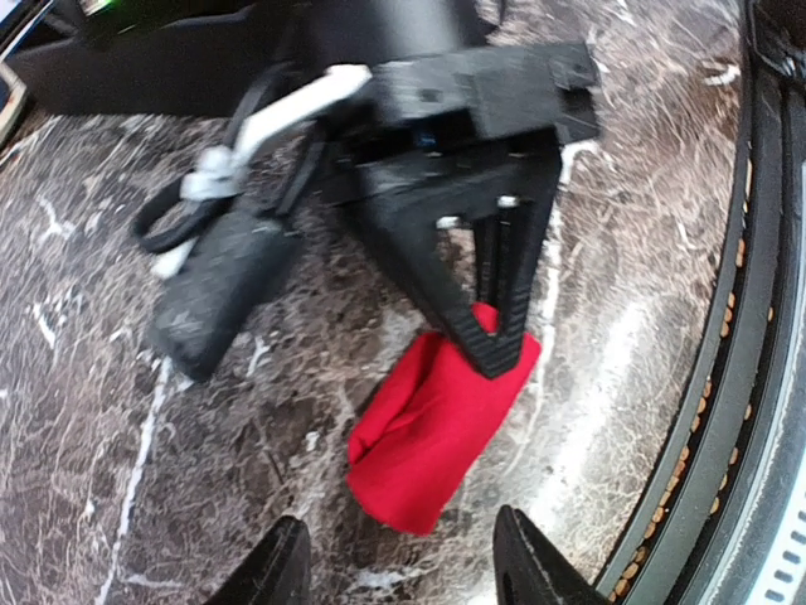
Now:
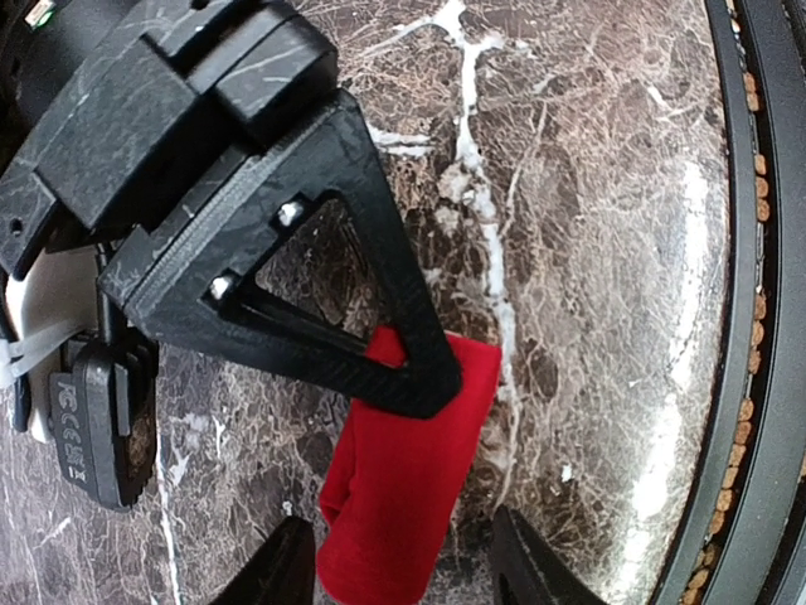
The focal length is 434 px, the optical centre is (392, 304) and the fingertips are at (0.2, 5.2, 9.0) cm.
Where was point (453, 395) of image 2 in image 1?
[510, 370]
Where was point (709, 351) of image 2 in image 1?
[672, 403]
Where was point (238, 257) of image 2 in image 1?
[469, 211]
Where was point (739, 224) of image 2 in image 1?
[708, 332]
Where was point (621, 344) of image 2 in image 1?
[619, 380]
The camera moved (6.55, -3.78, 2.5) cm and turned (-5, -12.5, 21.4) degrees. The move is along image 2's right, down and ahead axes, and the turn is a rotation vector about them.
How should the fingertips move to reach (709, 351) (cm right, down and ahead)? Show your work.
Same point in image 1: (672, 403)
Lens distortion: too large to triangulate
Depth ≈ 10.8 cm
Right of the camera ≈ 9.7 cm
Down from the camera ≈ 1.4 cm
Offset = (right, down, depth) - fingertips = (9.7, 1.4, 10.8) - (0.2, 5.2, 9.0) = (9.5, -3.8, 1.8) cm
Is that point where the fingertips would close? no
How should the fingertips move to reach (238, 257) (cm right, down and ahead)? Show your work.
Same point in image 1: (469, 211)
Lens distortion: small
With the camera's turn undone = (469, 211) rotated by (5, 12.5, -21.4) degrees = (522, 123)
Shift in x = 522 - 238 = 284 px
Pixels from centre = 522 - 392 = 130 px
Depth = (focal length * move right - pixels from centre * move ahead) / shift = (434 * 6.55 - 130 * 2.5) / 284 = (2842.7 - 325) / 284 = 2517.7 / 284 = 8.9 cm
Right of the camera ≈ -3.3 cm
Down from the camera ≈ -1.0 cm
Offset = (right, down, depth) - fingertips = (-3.3, -1.0, 8.9) - (0.2, 5.2, 9.0) = (-3.5, -6.2, -0.1) cm
Is that point where the fingertips would close? no
